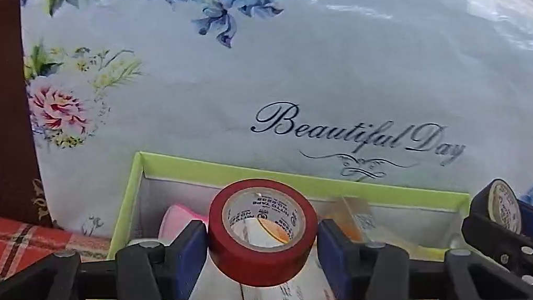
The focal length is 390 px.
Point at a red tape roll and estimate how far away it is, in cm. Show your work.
Location: (263, 226)
Edges: (261, 286), (263, 179)
Apparent size = sqrt((263 - 261)^2 + (286 - 179)^2) = 107 px
True size ≈ 3.9 cm
Distance from the camera = focal length * true size / apparent size = 390 * 3.9 / 107 = 14.2 cm
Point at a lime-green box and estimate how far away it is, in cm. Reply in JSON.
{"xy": [423, 217], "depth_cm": 31.2}
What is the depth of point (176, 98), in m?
0.242
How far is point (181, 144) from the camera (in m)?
0.263
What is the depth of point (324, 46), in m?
0.234
